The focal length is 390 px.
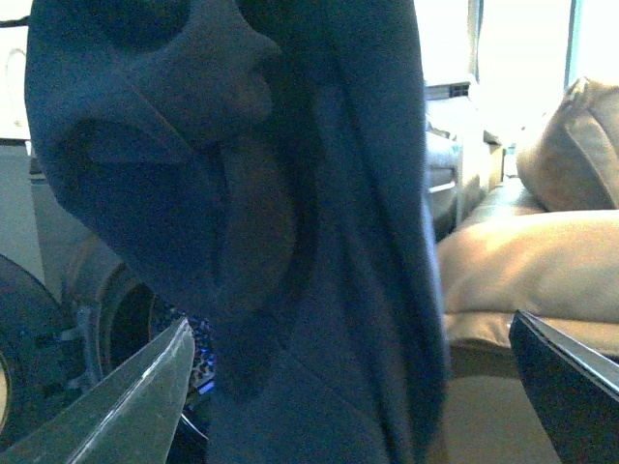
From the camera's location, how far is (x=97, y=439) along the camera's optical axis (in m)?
0.065

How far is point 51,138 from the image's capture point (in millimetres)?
151

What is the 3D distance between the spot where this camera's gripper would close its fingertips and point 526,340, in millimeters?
45

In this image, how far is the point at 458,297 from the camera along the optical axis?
1.100 ft

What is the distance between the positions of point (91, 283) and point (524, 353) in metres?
0.576

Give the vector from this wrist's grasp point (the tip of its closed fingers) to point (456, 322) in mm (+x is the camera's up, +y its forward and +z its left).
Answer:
(-51, 228, -118)

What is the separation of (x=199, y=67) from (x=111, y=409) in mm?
113

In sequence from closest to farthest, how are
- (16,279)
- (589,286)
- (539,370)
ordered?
1. (539,370)
2. (589,286)
3. (16,279)

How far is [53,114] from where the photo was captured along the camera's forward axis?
14.7 cm

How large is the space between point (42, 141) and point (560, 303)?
0.351m

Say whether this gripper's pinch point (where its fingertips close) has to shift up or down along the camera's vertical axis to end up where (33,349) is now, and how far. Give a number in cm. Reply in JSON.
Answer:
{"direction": "down", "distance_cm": 13.7}

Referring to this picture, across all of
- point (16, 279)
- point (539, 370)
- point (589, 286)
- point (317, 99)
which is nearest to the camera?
point (539, 370)

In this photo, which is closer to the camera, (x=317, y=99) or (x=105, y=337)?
(x=317, y=99)

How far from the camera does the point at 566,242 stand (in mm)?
323

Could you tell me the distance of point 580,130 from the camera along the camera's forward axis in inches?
21.37

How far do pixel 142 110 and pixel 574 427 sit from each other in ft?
0.502

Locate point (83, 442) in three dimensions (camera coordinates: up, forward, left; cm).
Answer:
(-3.4, 6.3, 3.7)

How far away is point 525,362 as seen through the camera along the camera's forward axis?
9.3 cm

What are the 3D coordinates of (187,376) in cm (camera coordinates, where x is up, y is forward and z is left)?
(-3.5, 9.5, 3.0)

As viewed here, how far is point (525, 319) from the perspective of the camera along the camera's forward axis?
0.311ft

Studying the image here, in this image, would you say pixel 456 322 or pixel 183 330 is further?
pixel 456 322

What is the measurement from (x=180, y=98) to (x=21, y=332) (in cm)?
55.8

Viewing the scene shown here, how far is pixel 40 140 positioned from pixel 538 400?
0.616 ft

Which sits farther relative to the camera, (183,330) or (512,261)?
(512,261)

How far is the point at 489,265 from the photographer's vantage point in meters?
0.335

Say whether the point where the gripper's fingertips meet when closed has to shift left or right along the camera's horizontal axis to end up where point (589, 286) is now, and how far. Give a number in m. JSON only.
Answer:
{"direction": "right", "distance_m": 0.209}

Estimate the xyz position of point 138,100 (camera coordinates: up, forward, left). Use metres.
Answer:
(0.048, 0.135, 0.060)
